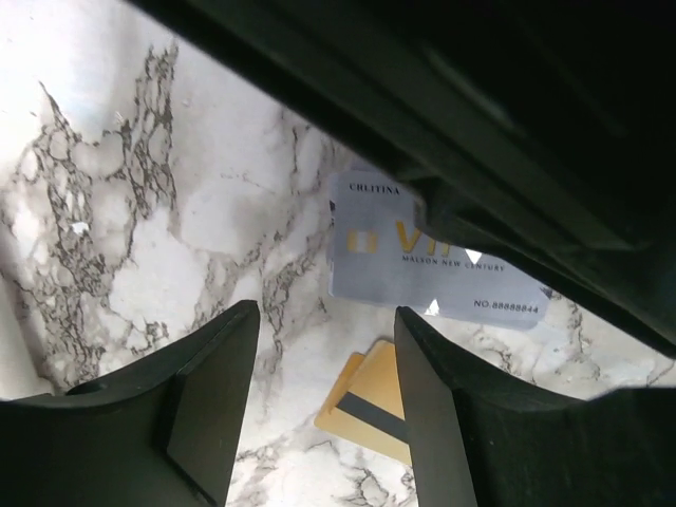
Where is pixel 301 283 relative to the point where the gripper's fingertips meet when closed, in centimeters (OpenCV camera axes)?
(-1.0, -0.8, 2.8)

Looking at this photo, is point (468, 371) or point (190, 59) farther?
point (190, 59)

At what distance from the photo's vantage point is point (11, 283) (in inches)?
7.92

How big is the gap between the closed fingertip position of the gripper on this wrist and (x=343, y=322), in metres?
0.036

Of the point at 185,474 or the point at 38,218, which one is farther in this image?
the point at 38,218

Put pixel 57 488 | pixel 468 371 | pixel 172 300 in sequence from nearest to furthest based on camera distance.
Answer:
pixel 57 488 < pixel 468 371 < pixel 172 300

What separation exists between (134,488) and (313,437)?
16.0 cm

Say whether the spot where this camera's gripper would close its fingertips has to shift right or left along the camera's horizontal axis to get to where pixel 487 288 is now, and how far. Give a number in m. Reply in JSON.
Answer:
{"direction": "right", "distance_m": 0.063}

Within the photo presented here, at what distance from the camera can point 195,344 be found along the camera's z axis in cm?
9.8

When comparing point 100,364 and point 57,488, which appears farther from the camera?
point 100,364

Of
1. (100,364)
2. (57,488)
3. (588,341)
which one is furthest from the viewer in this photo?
(100,364)

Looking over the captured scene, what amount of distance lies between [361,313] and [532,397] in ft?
0.380

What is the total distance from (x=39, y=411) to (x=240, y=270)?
136mm

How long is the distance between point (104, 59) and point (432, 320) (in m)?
0.162

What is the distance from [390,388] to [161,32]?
0.558ft

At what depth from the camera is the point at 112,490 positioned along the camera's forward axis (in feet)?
0.207

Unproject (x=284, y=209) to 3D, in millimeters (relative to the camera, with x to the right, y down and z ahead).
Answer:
(-22, -19, 164)

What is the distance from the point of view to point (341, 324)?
18.4cm

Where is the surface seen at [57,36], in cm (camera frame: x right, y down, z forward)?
(-10.2, -8.0, 14.7)

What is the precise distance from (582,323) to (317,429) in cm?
13.5

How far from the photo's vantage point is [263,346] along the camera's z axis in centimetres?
19.5

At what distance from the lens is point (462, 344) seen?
0.180m

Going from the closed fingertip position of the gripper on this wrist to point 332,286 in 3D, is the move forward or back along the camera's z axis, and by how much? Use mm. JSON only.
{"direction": "forward", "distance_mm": 23}

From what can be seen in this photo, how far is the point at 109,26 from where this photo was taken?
0.470ft

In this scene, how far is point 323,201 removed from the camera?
6.30 inches

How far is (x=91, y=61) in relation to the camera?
0.490ft

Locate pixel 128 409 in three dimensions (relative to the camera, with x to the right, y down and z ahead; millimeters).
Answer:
(-32, 23, 61)
